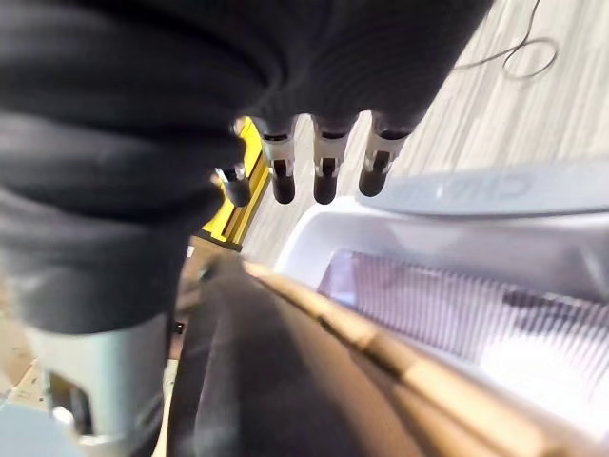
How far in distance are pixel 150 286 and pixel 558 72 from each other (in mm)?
996

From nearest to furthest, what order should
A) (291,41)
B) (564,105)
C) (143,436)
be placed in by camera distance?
(291,41) < (143,436) < (564,105)

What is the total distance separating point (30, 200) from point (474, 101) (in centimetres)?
106.2

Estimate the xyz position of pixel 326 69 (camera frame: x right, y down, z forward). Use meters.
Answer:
(0.010, -0.049, 0.084)

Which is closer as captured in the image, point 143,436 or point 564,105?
point 143,436

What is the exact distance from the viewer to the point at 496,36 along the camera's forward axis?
2.895ft

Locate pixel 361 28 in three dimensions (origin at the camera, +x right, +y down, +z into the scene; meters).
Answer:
(0.017, -0.053, 0.074)

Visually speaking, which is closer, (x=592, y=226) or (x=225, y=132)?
(x=225, y=132)

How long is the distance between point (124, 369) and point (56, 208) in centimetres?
5.2

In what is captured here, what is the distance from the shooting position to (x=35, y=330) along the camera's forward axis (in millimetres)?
79

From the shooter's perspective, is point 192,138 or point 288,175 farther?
point 288,175

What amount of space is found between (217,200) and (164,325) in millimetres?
44

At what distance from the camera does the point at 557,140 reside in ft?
2.089

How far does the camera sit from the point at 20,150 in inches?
2.21

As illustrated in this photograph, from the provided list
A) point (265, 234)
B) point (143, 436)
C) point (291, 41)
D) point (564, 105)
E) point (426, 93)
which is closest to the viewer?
point (291, 41)

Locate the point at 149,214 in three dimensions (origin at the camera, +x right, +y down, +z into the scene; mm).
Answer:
(-34, -7, 72)

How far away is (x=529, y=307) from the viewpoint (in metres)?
0.279

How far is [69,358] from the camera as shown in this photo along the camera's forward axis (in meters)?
0.083

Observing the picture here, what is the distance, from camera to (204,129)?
0.072 metres

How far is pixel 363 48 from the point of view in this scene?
0.251 feet

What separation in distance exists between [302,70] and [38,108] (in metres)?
0.062

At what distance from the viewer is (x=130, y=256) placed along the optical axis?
0.243 ft
